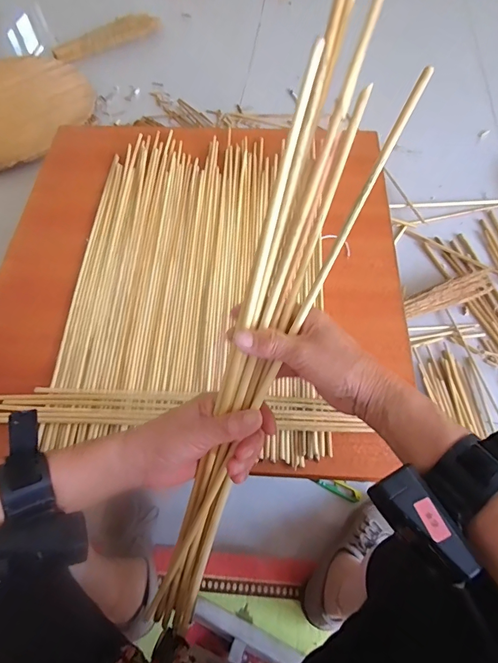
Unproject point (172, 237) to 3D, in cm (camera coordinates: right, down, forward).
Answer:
(-14.0, -17.2, 70.3)

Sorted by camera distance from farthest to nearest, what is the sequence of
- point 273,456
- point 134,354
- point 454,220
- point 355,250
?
point 454,220 → point 355,250 → point 134,354 → point 273,456

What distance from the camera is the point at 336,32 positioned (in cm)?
29.3

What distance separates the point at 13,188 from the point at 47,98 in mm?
322

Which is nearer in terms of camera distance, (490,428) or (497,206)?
(490,428)

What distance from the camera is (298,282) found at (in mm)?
346

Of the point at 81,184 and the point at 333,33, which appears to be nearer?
the point at 333,33

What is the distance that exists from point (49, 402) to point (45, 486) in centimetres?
28.3

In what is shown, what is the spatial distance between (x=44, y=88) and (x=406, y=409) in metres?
1.487

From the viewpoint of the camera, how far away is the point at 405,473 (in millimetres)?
270

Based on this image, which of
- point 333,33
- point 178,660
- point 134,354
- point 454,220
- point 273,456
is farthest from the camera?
point 454,220

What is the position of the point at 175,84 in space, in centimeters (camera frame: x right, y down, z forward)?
(-27.9, -93.5, 143.9)

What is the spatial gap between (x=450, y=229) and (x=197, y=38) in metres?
1.230

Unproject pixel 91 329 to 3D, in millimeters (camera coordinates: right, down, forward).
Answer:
(-253, -3, 622)

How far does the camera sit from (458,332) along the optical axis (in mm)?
894

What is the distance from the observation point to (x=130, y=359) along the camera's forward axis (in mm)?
598

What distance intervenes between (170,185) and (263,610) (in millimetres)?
778

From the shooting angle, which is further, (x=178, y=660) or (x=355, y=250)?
(x=355, y=250)

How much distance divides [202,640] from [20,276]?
2.221 feet

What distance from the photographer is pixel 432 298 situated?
884 millimetres

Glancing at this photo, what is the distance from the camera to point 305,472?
532 mm

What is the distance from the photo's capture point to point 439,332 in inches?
35.21

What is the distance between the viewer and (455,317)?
90.7cm
